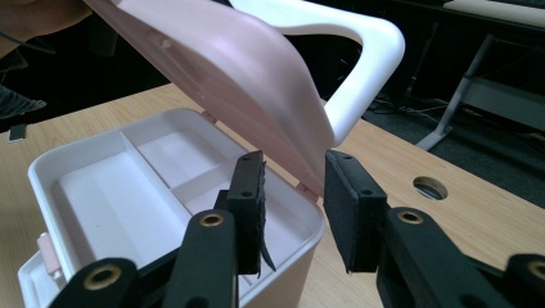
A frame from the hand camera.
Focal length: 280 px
Pixel 257,259 is less than 0.04 meters from camera, true?
No

What distance separates pixel 28,262 from the camera?
About 0.189 meters.

Could you estimate how far pixel 80,220 is from the camera?
Roughly 0.220 meters.

Can you tell how far pixel 438,181 is from the camera?
About 0.430 meters.

How far away from the viewer does pixel 318,261 sit?
It's about 0.316 meters away.

If I'm looking through this camera, how far away is pixel 417,96?
Looks like 2.013 meters.

Give me the range from the camera to pixel 494,107.
It's roughly 1.416 meters from the lens.

Could you tell me how far apart pixel 257,259 and pixel 438,181 really are?
Somewhere around 0.438 meters.

